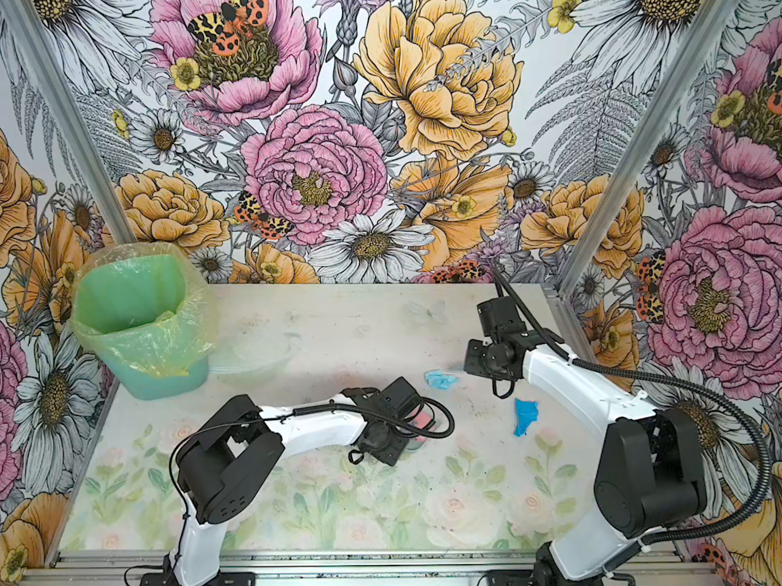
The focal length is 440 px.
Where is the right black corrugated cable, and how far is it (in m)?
(712, 394), 0.473 m
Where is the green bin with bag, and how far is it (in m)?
(148, 310), 1.000 m
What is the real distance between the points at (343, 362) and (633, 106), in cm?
82.3
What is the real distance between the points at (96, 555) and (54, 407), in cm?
29.0
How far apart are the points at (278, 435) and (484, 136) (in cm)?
79.6
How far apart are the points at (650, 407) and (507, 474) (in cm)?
44.9
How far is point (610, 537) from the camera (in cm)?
54.0
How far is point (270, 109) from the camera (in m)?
0.90
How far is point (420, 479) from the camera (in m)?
0.89
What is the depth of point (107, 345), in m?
0.79
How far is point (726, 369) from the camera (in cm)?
76.8
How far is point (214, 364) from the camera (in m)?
1.06
